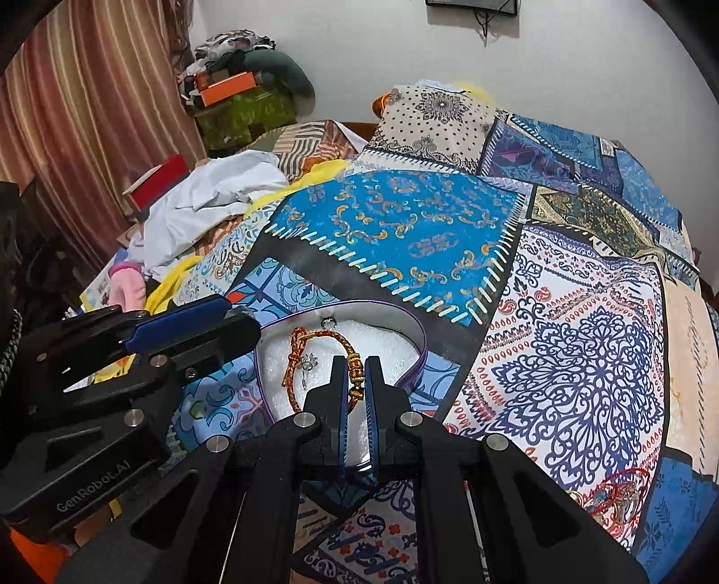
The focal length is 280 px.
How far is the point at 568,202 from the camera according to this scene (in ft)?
0.916

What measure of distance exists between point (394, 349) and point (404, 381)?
26 mm

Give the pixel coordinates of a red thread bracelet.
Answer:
(616, 494)

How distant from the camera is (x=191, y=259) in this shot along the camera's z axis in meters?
0.511

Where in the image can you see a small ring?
(327, 321)

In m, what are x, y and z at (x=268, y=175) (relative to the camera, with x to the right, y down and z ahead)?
(-0.234, -0.350, 0.724)

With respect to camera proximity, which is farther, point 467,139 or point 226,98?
point 226,98

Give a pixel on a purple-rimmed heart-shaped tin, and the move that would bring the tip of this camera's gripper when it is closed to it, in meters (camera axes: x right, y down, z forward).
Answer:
(415, 327), offset (0.036, -0.019, 0.027)

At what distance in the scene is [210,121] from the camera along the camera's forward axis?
1188 mm

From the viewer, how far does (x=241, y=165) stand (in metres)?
0.756

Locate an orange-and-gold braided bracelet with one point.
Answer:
(298, 354)

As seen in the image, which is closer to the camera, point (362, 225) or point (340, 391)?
point (340, 391)

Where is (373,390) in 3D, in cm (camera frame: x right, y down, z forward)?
(0.8, 3.3, 9.5)

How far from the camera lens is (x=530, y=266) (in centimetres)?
20.3

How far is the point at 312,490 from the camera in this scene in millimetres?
126

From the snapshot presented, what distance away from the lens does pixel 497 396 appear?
14.3cm

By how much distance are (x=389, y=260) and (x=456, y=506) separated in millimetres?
196

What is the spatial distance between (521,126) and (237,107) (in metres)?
1.277

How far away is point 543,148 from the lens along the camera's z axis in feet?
1.357

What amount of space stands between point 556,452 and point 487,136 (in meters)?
0.543

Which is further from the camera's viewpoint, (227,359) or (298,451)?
(227,359)
